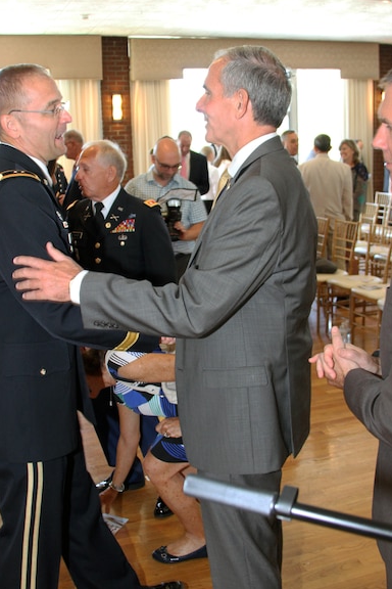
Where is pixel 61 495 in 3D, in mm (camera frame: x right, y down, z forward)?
(-399, 596, 2042)

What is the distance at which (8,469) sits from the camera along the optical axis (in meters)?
1.97

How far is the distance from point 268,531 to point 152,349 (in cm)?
62

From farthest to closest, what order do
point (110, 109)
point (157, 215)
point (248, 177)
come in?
point (110, 109)
point (157, 215)
point (248, 177)

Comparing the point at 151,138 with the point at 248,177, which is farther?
the point at 151,138

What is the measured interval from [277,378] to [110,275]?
0.49 m

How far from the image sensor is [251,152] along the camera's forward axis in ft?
5.68

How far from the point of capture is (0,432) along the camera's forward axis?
1934 millimetres

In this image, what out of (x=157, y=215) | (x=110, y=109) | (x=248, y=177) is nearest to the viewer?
(x=248, y=177)

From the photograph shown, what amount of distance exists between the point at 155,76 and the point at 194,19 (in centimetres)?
169

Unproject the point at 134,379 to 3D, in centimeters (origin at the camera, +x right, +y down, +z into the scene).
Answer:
(-23, 32, 257)

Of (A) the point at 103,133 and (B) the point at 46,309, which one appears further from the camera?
(A) the point at 103,133

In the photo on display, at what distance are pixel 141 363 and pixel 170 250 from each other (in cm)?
113

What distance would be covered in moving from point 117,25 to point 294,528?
8695 millimetres

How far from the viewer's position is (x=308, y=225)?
1.76m

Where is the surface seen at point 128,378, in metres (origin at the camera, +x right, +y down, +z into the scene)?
(-0.26, 0.32, 2.60)

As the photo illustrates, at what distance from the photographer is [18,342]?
1.89 meters

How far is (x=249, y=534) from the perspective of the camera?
5.80ft

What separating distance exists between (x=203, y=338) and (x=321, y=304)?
5303 mm

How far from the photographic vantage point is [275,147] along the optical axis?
174 centimetres

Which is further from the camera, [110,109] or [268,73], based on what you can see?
[110,109]

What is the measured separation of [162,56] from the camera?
11.2m

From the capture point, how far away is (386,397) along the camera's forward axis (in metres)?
1.27
